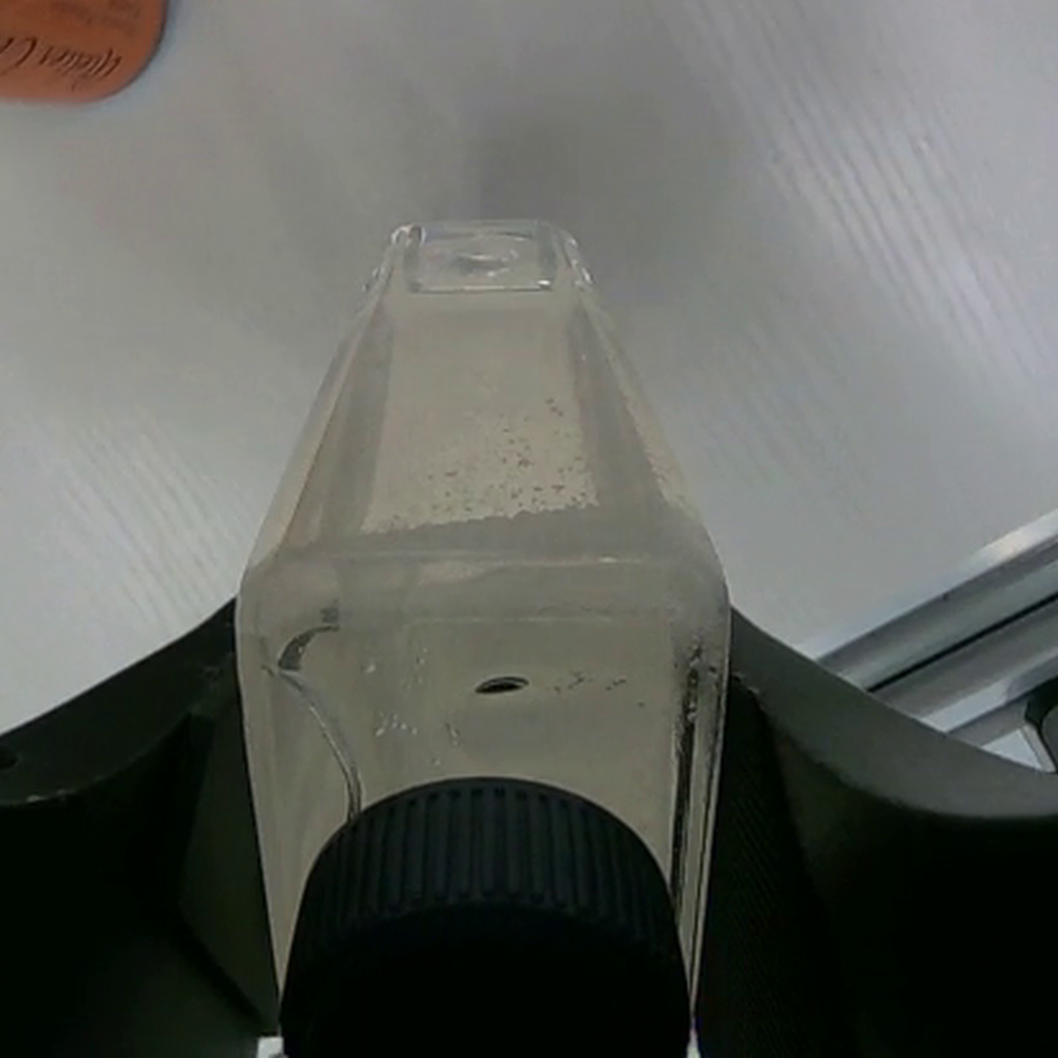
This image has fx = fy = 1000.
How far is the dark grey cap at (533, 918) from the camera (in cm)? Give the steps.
Physical size ≈ 3.0 cm
Opposite edges: (300, 918), (673, 918)
Size in the image = 673 - 300 = 373 px
Distance from the camera = focal length · physical size / size in the image = 1000 · 3.0 / 373 = 8.0 cm
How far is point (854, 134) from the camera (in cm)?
26.2
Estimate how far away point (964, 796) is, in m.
0.062
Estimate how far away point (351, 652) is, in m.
0.091
